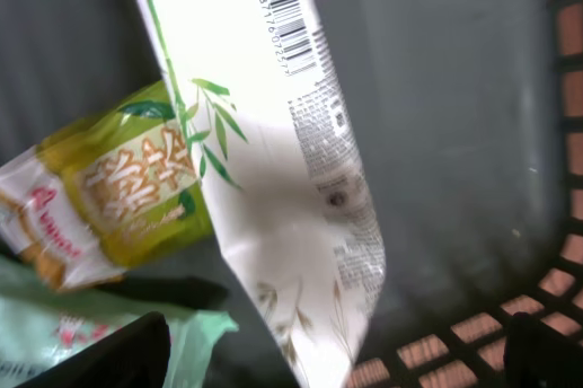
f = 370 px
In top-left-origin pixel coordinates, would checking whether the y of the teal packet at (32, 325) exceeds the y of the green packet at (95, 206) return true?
yes
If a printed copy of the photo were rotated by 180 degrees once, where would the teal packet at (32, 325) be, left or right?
right
